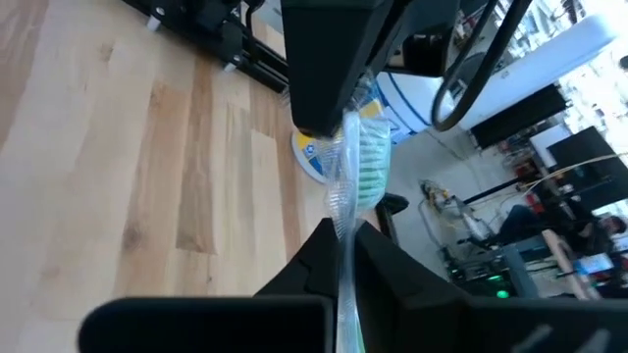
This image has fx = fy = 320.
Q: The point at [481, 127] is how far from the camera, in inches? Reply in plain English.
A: Along the camera's viewing axis, the point at [481, 127] is 236.0 in out.
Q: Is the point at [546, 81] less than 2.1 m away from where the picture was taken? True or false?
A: false
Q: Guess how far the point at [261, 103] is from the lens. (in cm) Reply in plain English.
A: From the lens, the point at [261, 103] is about 48.0 cm away.
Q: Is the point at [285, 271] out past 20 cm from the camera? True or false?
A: false
